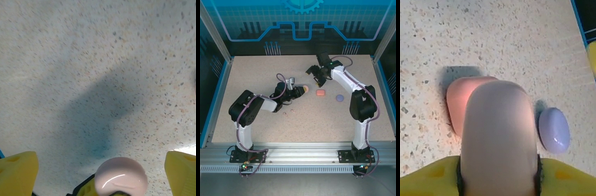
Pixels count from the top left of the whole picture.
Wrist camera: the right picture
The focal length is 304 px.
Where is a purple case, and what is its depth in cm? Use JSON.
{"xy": [554, 130], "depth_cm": 31.0}
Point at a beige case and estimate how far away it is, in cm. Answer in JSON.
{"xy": [498, 167], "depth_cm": 7.1}
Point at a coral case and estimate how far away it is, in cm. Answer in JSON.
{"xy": [458, 102], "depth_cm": 20.1}
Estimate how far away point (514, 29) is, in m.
0.345
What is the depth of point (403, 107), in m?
0.179
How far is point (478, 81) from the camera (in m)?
0.216
